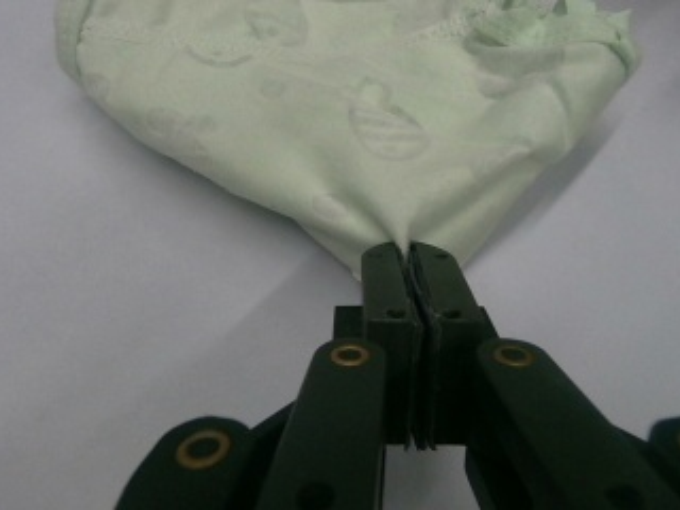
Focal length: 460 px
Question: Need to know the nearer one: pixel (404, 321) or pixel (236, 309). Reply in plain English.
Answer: Pixel (404, 321) sits closer.

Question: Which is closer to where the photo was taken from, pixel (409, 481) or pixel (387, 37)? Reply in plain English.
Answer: Pixel (409, 481), I think.

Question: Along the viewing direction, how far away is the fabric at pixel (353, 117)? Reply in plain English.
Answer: 3.9 inches or so.

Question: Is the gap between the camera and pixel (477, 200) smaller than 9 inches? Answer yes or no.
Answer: Yes

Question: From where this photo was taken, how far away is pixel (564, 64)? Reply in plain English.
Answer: The camera is 4.1 inches from pixel (564, 64).

